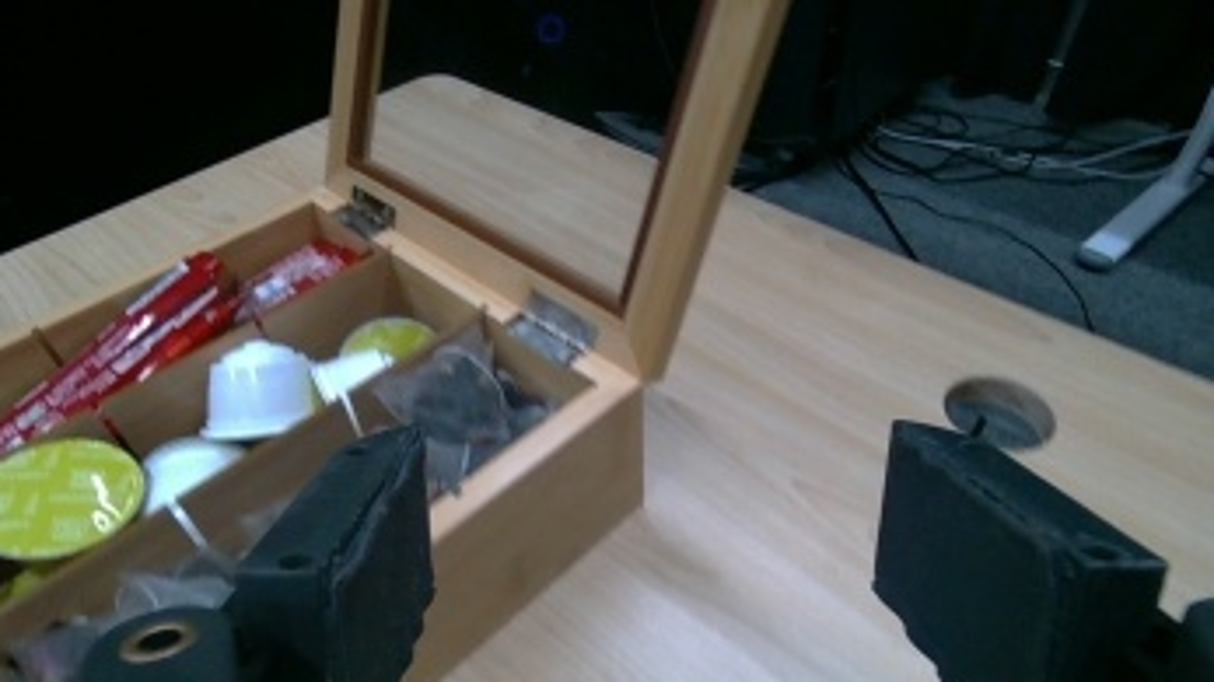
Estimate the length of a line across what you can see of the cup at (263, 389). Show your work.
True span ≈ 3.9 cm
Endpoints: (208, 389), (309, 389)
Span in the image = 309 - 208 = 101 px
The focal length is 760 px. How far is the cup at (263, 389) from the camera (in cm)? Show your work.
Distance from the camera = focal length × true span / span in the image = 760 × 3.9 / 101 = 29.3 cm
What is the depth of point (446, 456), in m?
0.284
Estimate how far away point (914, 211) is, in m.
1.613
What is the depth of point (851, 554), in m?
0.313
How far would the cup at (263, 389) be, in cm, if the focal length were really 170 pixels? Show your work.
Distance from the camera = focal length × true span / span in the image = 170 × 3.9 / 101 = 6.6 cm
